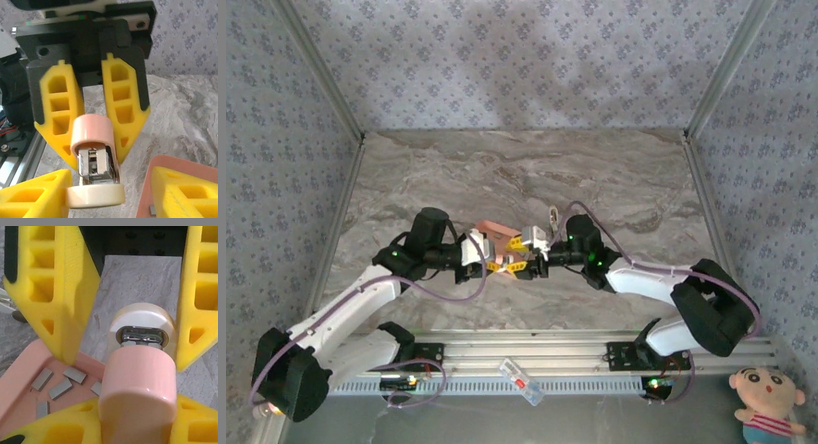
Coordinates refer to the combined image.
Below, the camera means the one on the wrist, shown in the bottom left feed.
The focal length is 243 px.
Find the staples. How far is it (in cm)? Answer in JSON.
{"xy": [63, 383], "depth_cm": 26.8}
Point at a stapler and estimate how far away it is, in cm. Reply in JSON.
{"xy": [137, 396], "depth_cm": 6.0}
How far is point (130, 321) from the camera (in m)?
0.09
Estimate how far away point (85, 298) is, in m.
0.12
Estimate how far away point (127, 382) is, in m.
0.06
